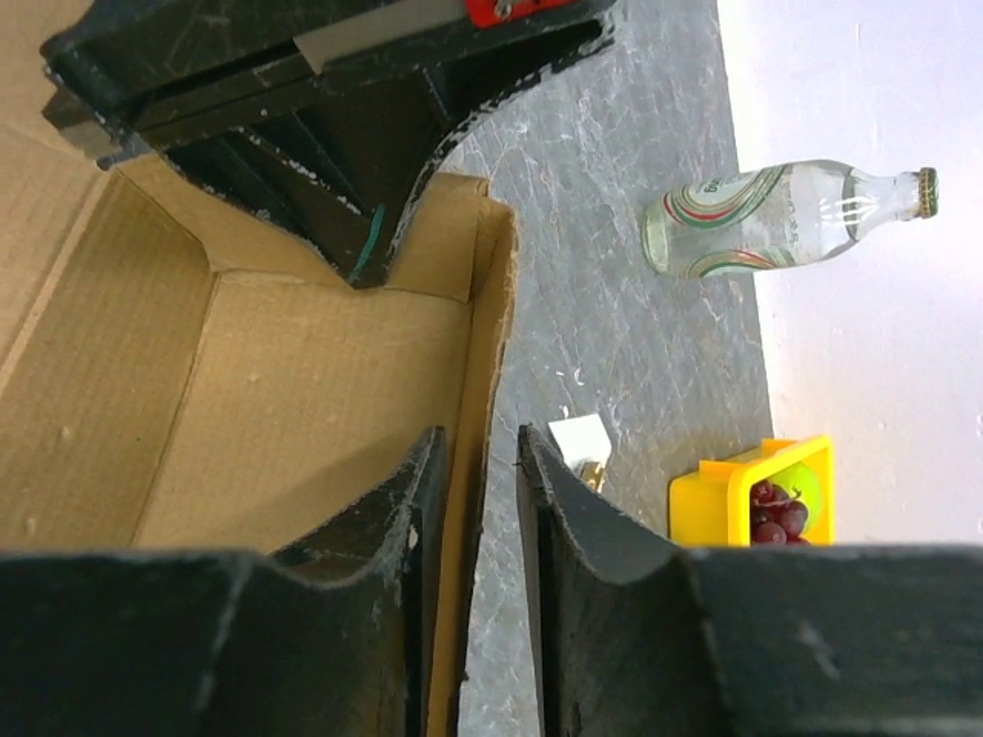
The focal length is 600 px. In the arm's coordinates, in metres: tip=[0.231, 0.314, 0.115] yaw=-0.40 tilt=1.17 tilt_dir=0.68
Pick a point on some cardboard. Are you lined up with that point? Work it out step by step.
Cardboard: at (206, 395)
Where the gripper would land if lowered vertically: (358, 436)
Offset right in the picture ≈ -0.031 m
Offset up in the picture ≈ 0.013 m
Picture right, in the arm's axes = (cos(yaw), sin(yaw)) = (cos(-0.40), sin(-0.40)) = (0.921, -0.389)
Picture up, in the arm's axes = (-sin(yaw), cos(yaw)) = (0.389, 0.921)
Move = offset right × picture right + offset up × picture up = -0.031 × (0.921, -0.389) + 0.013 × (0.389, 0.921) = (-0.023, 0.024) m
Target = tip + move = (0.231, 0.314) + (-0.023, 0.024) = (0.208, 0.338) m
Distance to move = √((-0.023)² + 0.024²) = 0.033 m
Lined up (within 0.02 m)? 0.033 ≥ 0.02, so no
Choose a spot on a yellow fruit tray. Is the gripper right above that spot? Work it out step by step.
Yellow fruit tray: at (708, 498)
Where the gripper would land if lowered vertically: (358, 436)
Offset right in the picture ≈ 0.314 m
Offset up in the picture ≈ -0.058 m
Picture right, in the arm's axes = (cos(yaw), sin(yaw)) = (cos(-0.40), sin(-0.40)) = (0.921, -0.389)
Picture up, in the arm's axes = (-sin(yaw), cos(yaw)) = (0.389, 0.921)
Move = offset right × picture right + offset up × picture up = 0.314 × (0.921, -0.389) + (-0.058) × (0.389, 0.921) = (0.267, -0.176) m
Target = tip + move = (0.231, 0.314) + (0.267, -0.176) = (0.498, 0.138) m
Distance to move = √(0.267² + (-0.176)²) = 0.320 m
Lined up (within 0.02 m)? 0.320 ≥ 0.02, so no
